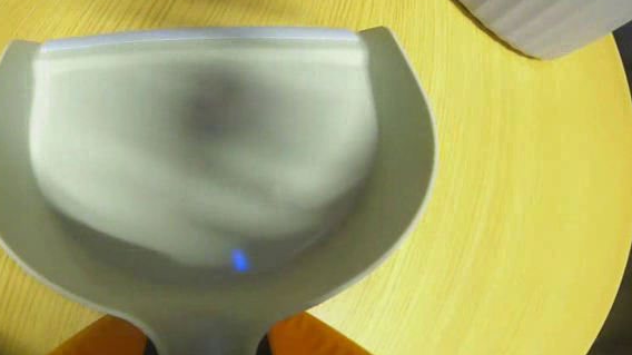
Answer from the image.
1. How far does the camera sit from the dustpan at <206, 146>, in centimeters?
15.8 centimeters.
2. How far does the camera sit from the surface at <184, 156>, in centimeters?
15.5 centimeters.
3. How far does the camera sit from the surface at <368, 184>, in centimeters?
17.1 centimeters.
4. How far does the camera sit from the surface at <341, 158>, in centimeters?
17.3 centimeters.
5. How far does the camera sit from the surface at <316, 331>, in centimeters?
11.6 centimeters.
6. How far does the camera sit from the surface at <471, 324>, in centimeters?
21.9 centimeters.
